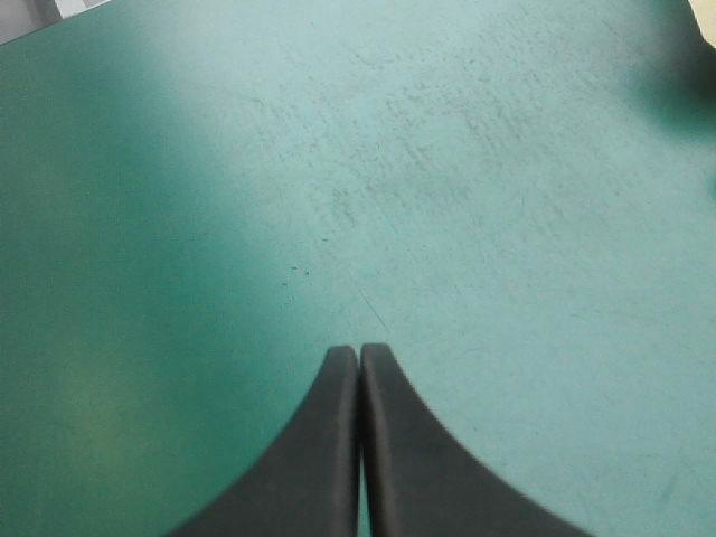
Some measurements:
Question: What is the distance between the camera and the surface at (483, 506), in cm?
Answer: ~6.3 centimetres

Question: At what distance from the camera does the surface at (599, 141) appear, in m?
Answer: ~0.404 metres

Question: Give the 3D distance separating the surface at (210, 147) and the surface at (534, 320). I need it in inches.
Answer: ~11.5 inches

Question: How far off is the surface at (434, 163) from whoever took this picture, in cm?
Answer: ~41.6 centimetres

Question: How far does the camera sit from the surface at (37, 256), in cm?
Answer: ~42.5 centimetres

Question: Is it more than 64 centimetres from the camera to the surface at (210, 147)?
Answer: No

